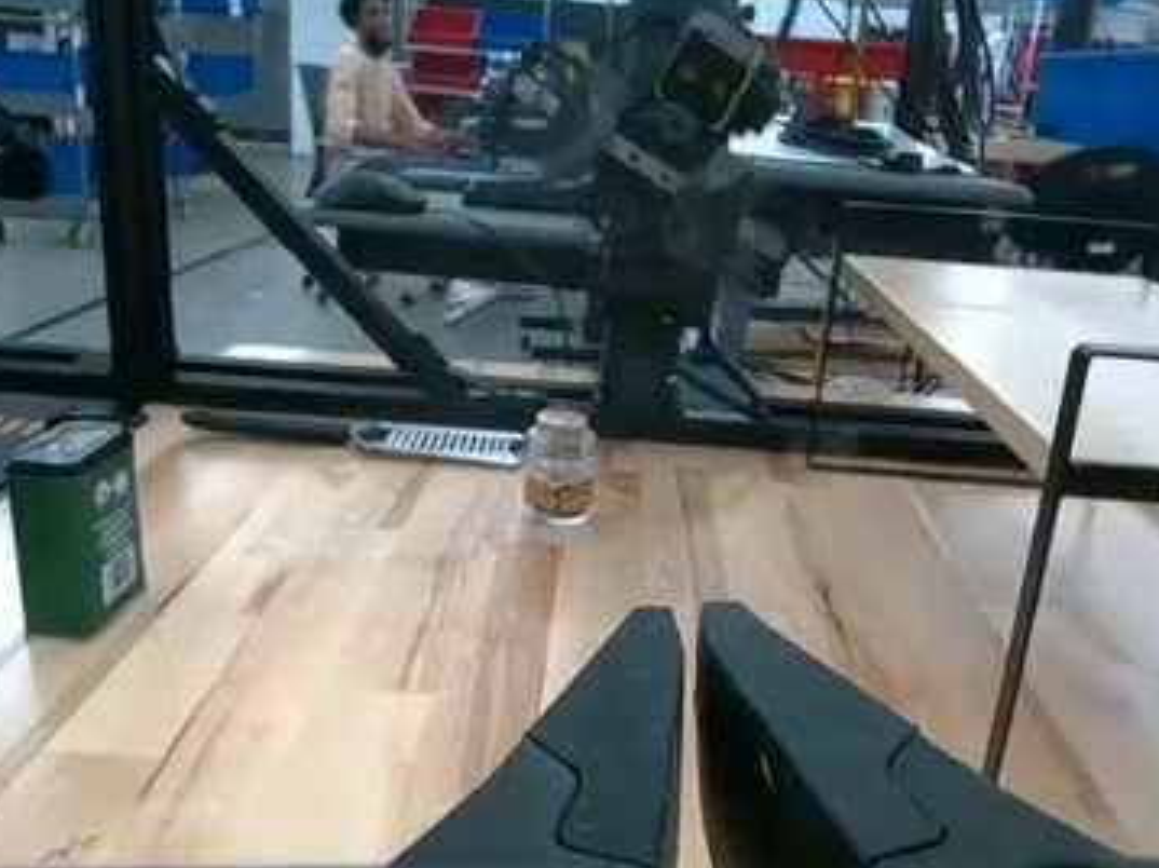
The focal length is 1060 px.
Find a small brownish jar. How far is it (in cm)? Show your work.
Position in the image: (558, 471)
Edge pixels: (558, 406), (558, 523)
Apparent span = 523 - 406 = 117 px
Real span ≈ 6.7 cm
Depth = focal length × real span / apparent span = 1060 × 6.7 / 117 = 60.7 cm
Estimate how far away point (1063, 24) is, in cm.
316.7
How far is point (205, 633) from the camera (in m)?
0.47
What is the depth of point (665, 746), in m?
0.07
